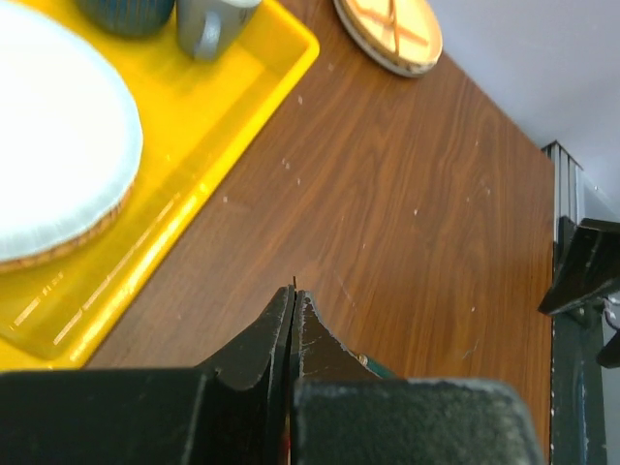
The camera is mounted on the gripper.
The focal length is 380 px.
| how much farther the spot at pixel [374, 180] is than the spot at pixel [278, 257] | 10.6 centimetres |
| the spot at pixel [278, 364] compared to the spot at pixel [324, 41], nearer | the spot at pixel [278, 364] |
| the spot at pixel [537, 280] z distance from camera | 57.8 centimetres |
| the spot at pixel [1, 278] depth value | 23.7 centimetres |
